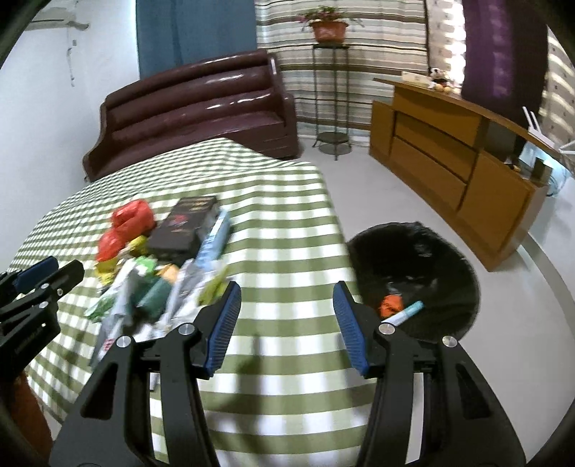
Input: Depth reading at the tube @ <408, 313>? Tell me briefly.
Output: The tube @ <408, 313> sits 11.3 inches from the camera.
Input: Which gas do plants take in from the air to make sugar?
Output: Carbon dioxide
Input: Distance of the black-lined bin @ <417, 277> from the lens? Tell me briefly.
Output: The camera is separated from the black-lined bin @ <417, 277> by 13.6 inches.
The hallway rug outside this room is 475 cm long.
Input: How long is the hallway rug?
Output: 475 cm
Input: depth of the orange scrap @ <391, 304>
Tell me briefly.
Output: The orange scrap @ <391, 304> has a depth from the camera of 12.7 inches.
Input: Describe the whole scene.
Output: A room has a table with a green and white checked cloth and a pile of mixed small items on its left side. A round black container sits to the right of the table, with a dark padded seat and a wooden cabinet further back. Black gripper fingers reach in from the bottom and left edges.
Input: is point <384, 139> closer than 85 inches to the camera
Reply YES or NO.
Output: YES
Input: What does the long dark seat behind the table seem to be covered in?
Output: It seems to be covered in shiny leather or imitation leather.
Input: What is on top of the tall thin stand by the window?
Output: A potted plant
